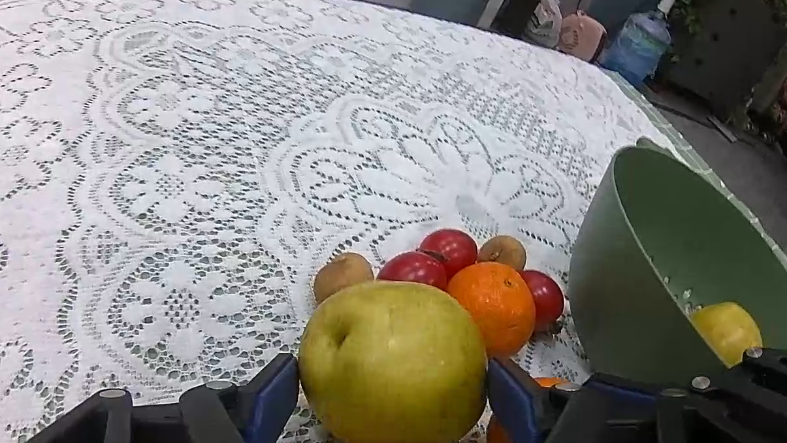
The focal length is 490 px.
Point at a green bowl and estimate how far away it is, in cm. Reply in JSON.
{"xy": [658, 235], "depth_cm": 32.3}
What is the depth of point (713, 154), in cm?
228.3
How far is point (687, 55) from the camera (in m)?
2.375
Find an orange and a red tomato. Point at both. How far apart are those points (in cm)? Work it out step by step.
Orange: pixel (491, 291), depth ≈ 20.8 cm
Red tomato: pixel (422, 268), depth ≈ 21.4 cm
Difference in the image plane ≈ 3.1 cm
Depth difference = 21.4 - 20.8 = 0.6 cm
Total distance = √(difference in the image plane² + depth difference²) = √(3.1² + 0.6²) = 3.2 cm
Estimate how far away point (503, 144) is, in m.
0.379
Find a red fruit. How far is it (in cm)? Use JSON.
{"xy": [454, 247], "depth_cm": 23.6}
